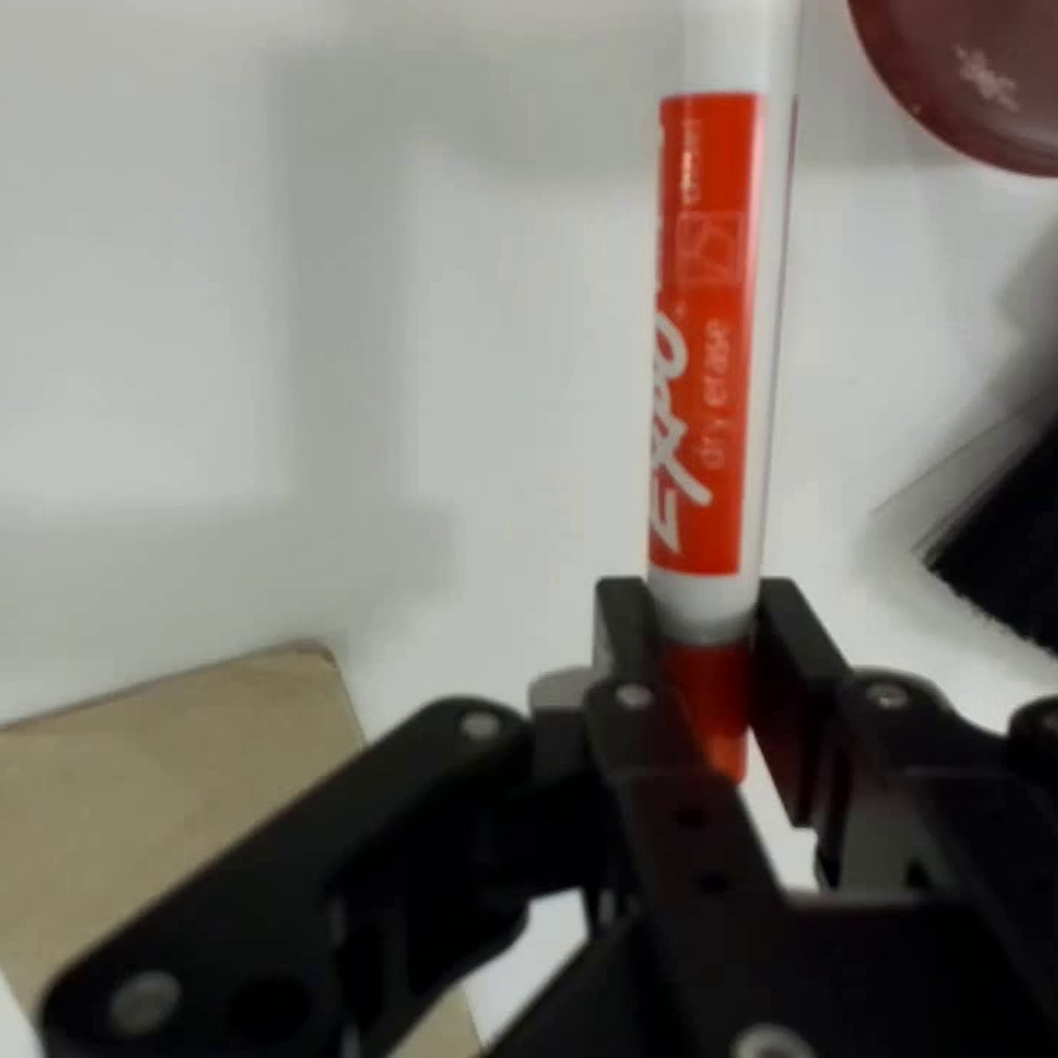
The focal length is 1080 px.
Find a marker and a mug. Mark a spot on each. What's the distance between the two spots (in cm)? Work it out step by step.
Marker: pixel (707, 337), depth ≈ 14.1 cm
Mug: pixel (1020, 88), depth ≈ 16.8 cm
Offset in the image plane ≈ 6.9 cm
Depth offset = 16.8 - 14.1 = 2.7 cm
Distance = √(offset in the image plane² + depth offset²) = √(6.9² + 2.7²) = 7.4 cm
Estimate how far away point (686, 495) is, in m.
0.15
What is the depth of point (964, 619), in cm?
24.1
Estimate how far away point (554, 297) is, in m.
0.22
